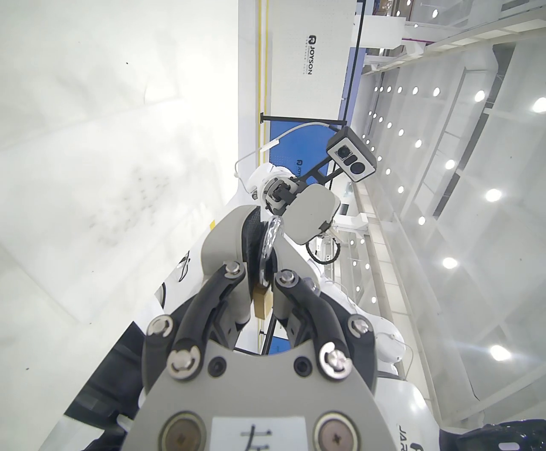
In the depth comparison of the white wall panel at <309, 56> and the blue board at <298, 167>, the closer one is the white wall panel.
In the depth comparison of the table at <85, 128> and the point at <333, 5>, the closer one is the table at <85, 128>.
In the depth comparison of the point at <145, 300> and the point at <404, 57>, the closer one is the point at <145, 300>.
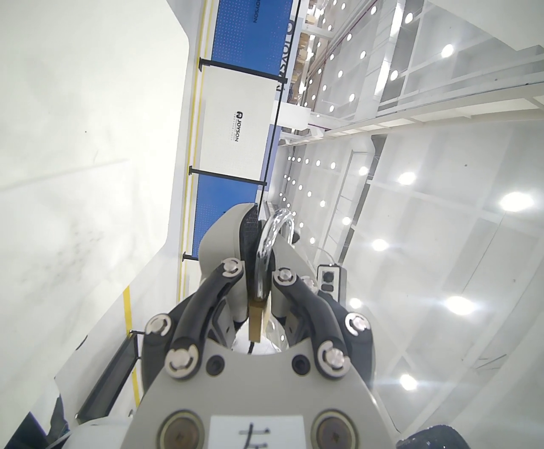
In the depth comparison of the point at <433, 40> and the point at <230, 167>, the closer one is the point at <230, 167>.
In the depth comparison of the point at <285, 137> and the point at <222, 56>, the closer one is the point at <222, 56>.
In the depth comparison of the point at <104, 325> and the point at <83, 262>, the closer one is the point at <83, 262>.
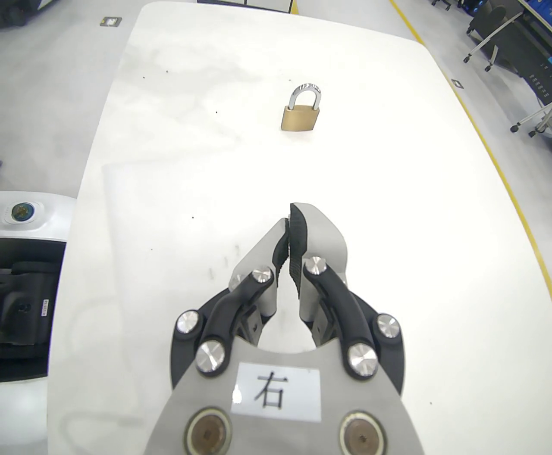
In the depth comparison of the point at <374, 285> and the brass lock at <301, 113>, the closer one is the point at <374, 285>.
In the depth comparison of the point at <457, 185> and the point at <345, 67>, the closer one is the point at <457, 185>.
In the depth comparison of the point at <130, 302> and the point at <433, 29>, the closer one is the point at <130, 302>.
